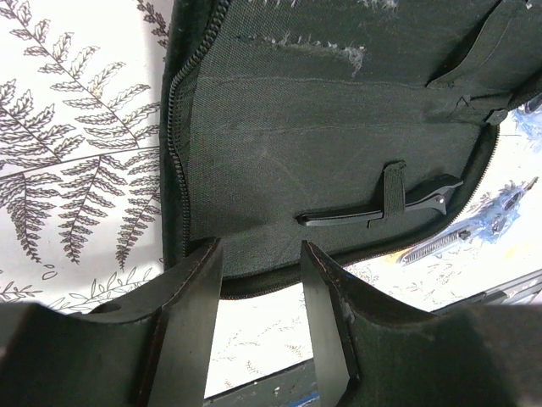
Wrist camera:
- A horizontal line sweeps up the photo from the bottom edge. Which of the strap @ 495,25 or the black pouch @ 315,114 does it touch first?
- The black pouch.
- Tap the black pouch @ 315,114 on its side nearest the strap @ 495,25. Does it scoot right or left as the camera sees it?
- Left.
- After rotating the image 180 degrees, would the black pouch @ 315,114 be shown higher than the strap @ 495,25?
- Yes.
